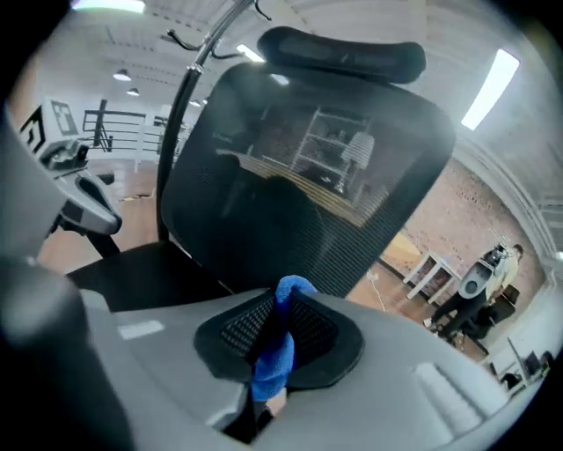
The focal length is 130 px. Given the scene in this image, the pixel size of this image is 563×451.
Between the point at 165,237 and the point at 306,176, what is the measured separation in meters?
0.593

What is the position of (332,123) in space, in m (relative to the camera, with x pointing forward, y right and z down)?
(0.178, 0.077, -0.157)

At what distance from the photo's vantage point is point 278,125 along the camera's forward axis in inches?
8.13

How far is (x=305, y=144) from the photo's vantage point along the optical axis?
0.192 meters

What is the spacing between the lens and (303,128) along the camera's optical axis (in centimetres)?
19.3

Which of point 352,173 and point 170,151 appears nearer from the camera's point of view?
point 352,173

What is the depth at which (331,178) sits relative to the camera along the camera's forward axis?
0.600 feet

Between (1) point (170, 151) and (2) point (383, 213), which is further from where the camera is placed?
(1) point (170, 151)

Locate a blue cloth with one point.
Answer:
(274,352)

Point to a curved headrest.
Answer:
(343,53)

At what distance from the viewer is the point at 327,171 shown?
18.4cm

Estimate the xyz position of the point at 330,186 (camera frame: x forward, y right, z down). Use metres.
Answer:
(0.183, 0.067, -0.052)

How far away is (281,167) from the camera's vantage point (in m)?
0.203

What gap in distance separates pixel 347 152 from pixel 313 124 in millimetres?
73

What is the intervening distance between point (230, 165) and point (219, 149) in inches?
2.10

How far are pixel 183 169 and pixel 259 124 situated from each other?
0.200 metres

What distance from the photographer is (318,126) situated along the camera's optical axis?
7.28 inches

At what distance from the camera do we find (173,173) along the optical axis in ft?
0.850
